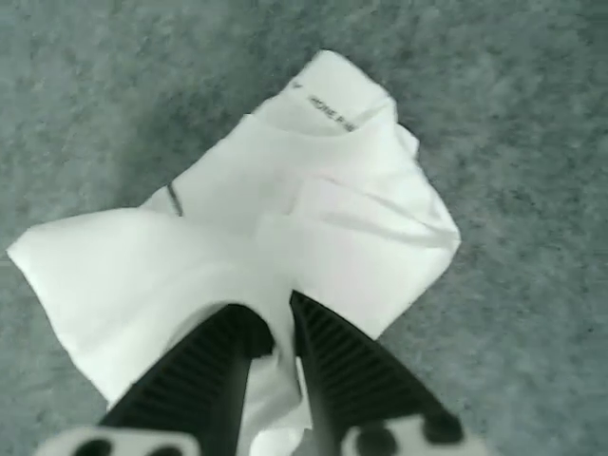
depth from camera for the white shirt located at (313,189)
roughly 199 mm
How far into the scene is the surface at (315,128), counting from the camera?
roughly 204 mm
What's the z-distance of the surface at (299,33) from the camera?
roughly 226 mm
Depth estimate for the surface at (203,161), please.
roughly 216 mm
From the camera's point of view, is the surface at (356,230) more than 280 mm away? Return a boolean.
false
I'd like the distance from the camera to the surface at (407,388).
roughly 88 mm
